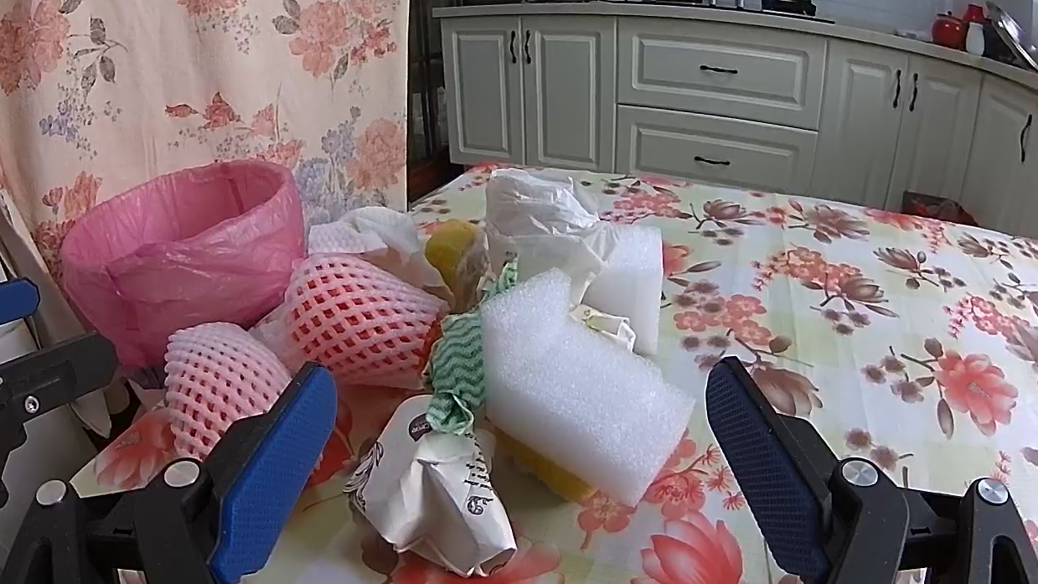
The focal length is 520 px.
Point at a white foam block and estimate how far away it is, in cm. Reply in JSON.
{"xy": [572, 395], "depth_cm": 20.3}
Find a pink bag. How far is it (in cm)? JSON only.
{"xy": [191, 247], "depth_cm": 30.7}
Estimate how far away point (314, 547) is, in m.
0.199
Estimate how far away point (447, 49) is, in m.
2.067
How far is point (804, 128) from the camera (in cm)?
153.9
